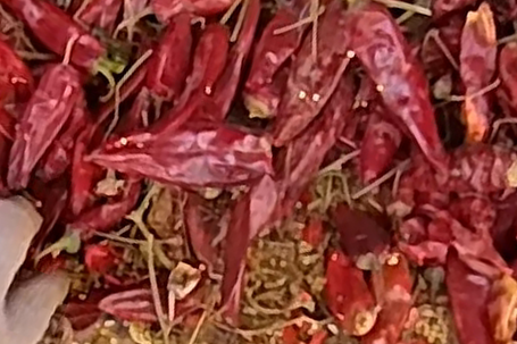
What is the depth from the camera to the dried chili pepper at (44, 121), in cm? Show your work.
Edges: (78, 38), (6, 174)
Physical size across the line of sight: about 9.6 cm
Apparent size = sqrt((78 - 6)^2 + (174 - 38)^2) = 154 px
Focal length: about 800 px
Depth = focal length * physical size / apparent size = 800 * 9.6 / 154 = 49.9 cm
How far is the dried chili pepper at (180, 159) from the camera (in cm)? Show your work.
Edges: (88, 159), (269, 141)
Physical size across the line of sight: about 11.3 cm
Apparent size = sqrt((269 - 88)^2 + (159 - 141)^2) = 182 px
Depth = focal length * physical size / apparent size = 800 * 11.3 / 182 = 49.7 cm
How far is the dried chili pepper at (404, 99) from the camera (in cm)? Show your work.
Edges: (358, 11), (446, 164)
Physical size across the line of sight: about 10.9 cm
Apparent size = sqrt((446 - 358)^2 + (164 - 11)^2) = 177 px
Depth = focal length * physical size / apparent size = 800 * 10.9 / 177 = 49.3 cm
